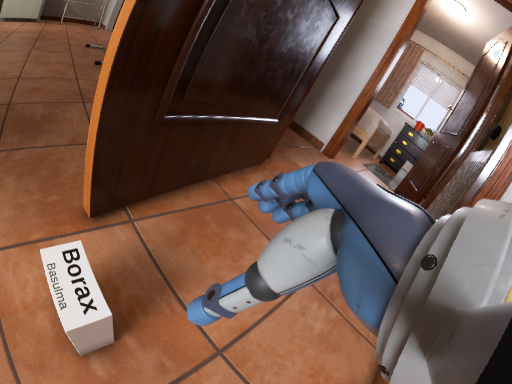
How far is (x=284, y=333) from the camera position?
41.5 centimetres

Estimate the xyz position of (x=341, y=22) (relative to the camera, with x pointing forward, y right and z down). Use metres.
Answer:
(0.649, 0.303, -0.600)

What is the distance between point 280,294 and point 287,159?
1179 mm

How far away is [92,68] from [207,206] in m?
1.206

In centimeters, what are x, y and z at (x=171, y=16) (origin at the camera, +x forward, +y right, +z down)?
(25.9, -12.1, -25.2)

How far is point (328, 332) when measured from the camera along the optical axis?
1.510ft

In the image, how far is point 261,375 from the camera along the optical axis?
32.1 centimetres

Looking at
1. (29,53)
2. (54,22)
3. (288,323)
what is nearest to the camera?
(288,323)

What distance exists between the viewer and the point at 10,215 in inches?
11.00

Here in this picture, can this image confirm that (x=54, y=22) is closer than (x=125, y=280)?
No

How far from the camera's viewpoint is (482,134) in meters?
1.002

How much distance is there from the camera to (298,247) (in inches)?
3.12

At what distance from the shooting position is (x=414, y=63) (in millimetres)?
3125

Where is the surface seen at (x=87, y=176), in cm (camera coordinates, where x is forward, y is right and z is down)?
(34.8, -30.2, -2.8)

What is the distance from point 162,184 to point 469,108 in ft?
6.914

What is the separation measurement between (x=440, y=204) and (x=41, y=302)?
1555mm

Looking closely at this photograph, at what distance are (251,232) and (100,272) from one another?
39.2 centimetres

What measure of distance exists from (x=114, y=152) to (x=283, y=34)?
456mm

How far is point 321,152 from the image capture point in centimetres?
177.9

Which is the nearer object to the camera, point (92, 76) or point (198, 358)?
point (198, 358)

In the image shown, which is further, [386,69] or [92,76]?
[386,69]

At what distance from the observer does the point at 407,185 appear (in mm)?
1846

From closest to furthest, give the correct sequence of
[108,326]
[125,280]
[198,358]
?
[108,326], [198,358], [125,280]
